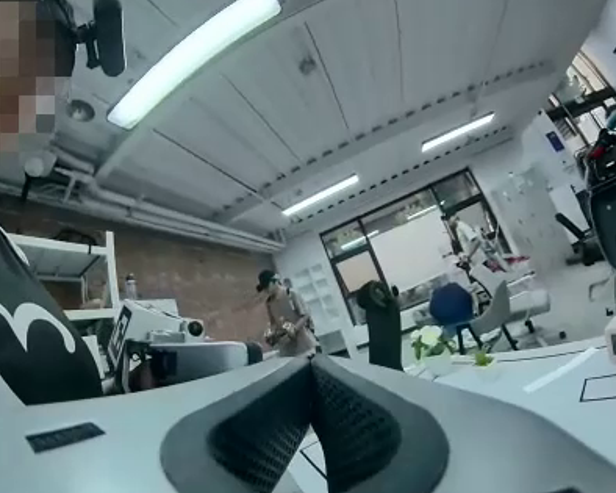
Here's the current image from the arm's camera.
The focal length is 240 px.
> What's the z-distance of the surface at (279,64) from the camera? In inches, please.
approx. 63.1 in
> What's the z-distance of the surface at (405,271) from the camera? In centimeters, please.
approx. 439.5 cm
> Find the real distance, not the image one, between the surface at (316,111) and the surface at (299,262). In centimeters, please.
approx. 303.3 cm
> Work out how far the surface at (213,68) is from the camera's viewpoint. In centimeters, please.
approx. 121.3 cm
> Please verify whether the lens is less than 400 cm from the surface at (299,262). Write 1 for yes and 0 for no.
0
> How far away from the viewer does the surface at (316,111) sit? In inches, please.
approx. 88.6 in
